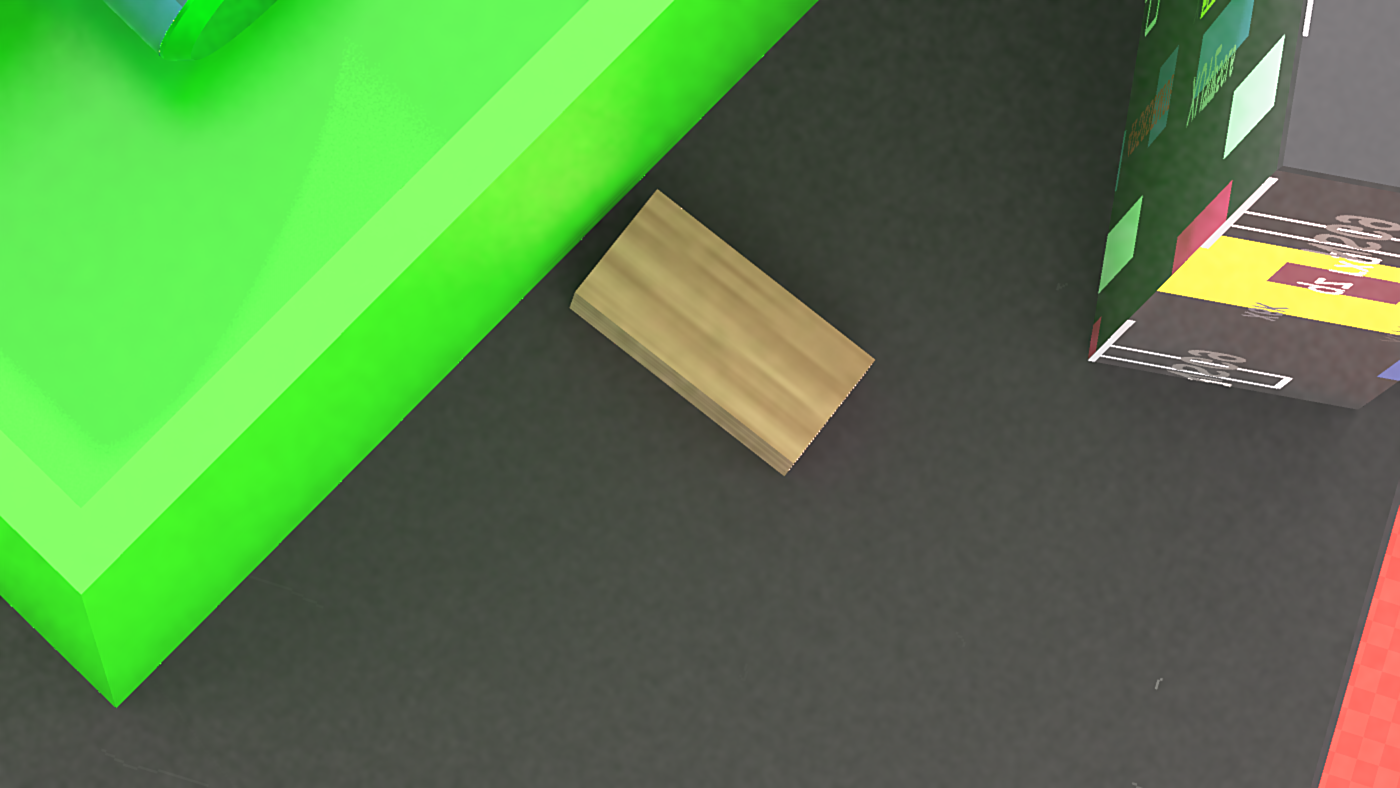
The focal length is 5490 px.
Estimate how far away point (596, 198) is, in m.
1.11
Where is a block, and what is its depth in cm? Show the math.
Location: (720, 332)
Edges: (611, 247), (829, 417)
Size in the image = √((829 − 611)² + (417 − 247)²) = 276 px
Physical size ≈ 5.7 cm
Distance = focal length × physical size ÷ size in the image = 5490 × 5.7 ÷ 276 = 113.4 cm
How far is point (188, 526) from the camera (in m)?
0.97
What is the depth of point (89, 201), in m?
1.15
